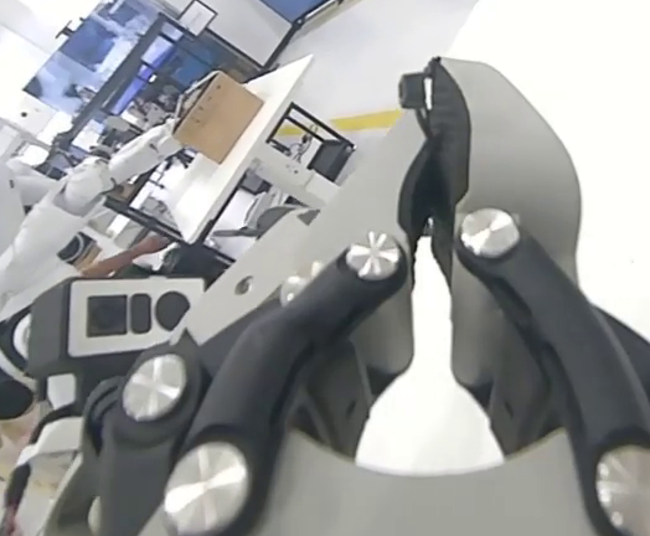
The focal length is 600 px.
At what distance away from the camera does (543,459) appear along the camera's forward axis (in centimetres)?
6.9

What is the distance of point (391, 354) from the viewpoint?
0.308 ft

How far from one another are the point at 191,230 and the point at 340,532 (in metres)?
1.51

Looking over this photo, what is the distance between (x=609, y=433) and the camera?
66 mm

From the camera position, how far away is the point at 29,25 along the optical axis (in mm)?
5025

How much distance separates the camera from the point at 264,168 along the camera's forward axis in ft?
5.31

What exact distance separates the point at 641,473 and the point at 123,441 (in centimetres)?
6.2

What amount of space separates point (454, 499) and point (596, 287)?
263 millimetres

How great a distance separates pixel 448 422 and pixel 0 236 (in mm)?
1513

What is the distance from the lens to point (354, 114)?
9.174 feet

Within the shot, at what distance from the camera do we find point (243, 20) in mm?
5040

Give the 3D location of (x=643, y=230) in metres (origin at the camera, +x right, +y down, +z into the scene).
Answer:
(0.174, -0.018, 0.281)

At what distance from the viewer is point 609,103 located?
1.120 ft

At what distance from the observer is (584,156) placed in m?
0.34

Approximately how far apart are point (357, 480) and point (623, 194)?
0.29 metres

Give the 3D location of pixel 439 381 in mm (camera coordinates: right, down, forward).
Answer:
(79, 68, 379)

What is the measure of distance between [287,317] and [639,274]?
9.85 inches

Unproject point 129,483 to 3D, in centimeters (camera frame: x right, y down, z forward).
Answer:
(-2.1, 2.4, 8.2)
